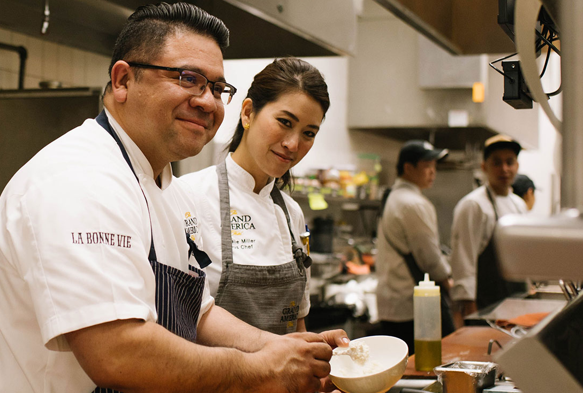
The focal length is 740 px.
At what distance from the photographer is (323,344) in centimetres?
153

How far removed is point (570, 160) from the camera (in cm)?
69

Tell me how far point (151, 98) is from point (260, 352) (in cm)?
57

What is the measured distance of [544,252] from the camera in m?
0.66

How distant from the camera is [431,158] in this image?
4.63 meters

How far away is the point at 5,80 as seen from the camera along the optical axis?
10.6ft

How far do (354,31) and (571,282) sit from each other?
1.83 m

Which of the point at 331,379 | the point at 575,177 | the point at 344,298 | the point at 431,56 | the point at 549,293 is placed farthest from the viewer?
the point at 431,56

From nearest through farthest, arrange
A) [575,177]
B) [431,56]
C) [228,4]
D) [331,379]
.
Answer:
[575,177] → [331,379] → [228,4] → [431,56]

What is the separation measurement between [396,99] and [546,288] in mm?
2608

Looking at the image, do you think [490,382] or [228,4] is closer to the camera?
[490,382]

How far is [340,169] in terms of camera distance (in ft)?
20.2

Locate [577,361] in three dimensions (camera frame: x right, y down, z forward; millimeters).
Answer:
(342, 198, 866)

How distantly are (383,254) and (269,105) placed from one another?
2486 mm

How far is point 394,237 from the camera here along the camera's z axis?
4.48m

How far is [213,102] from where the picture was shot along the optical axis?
5.27ft

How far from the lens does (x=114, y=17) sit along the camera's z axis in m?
3.08

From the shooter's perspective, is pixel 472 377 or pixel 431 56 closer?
pixel 472 377

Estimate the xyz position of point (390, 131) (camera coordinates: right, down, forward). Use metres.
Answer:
(0.97, -0.64, 7.20)

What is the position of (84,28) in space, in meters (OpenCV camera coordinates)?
(-0.87, -0.71, 3.16)

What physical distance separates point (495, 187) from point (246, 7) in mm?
2853

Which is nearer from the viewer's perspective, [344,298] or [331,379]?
[331,379]

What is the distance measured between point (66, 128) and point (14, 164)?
25 centimetres
